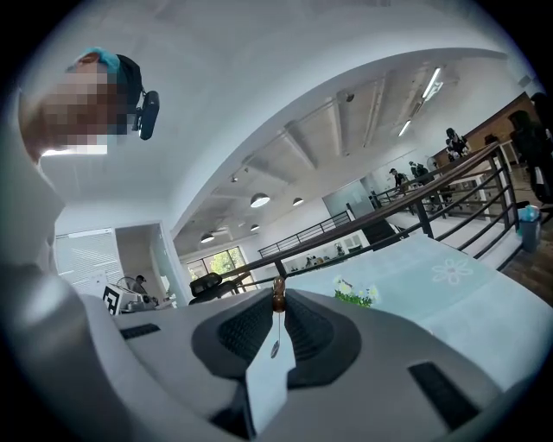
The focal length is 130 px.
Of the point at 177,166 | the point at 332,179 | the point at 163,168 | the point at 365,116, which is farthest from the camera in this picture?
the point at 332,179

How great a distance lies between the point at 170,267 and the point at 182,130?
265.3 cm

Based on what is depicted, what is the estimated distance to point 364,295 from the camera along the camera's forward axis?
25.9 centimetres

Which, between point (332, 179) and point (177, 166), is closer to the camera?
point (177, 166)

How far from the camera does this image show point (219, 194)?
4349mm

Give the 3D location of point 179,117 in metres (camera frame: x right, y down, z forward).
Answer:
(-1.833, -1.943, 1.667)

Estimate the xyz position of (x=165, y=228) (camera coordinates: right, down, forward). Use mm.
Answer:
(-2312, 113, 2181)

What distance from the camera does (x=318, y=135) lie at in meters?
3.968

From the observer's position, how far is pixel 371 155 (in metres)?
5.408

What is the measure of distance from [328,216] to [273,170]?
3708 millimetres

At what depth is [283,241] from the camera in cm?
763.7

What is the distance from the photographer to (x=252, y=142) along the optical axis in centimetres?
130.1

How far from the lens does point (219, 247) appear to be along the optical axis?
20.957 ft

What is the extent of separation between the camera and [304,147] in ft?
14.648

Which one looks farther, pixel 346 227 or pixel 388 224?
pixel 388 224

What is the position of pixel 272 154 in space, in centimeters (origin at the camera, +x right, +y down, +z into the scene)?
(-19.8, -226.3, 405.7)

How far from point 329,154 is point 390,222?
4081mm

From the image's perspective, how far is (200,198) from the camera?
1.828m

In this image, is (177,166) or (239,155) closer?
(239,155)

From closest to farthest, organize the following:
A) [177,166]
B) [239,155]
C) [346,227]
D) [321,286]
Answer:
[321,286]
[346,227]
[239,155]
[177,166]

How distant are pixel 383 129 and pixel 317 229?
585.6cm

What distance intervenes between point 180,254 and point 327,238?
19.422ft

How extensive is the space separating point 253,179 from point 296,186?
285.8 centimetres
